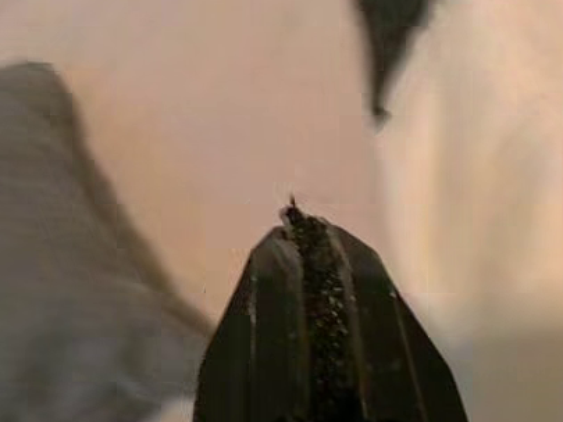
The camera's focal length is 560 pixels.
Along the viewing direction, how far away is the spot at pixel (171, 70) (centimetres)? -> The spot at pixel (171, 70) sits about 34.0 centimetres away.
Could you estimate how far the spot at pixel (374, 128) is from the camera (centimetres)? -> That's 25.0 centimetres.
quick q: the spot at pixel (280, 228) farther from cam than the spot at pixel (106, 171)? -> no
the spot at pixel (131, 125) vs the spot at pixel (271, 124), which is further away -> It's the spot at pixel (131, 125).
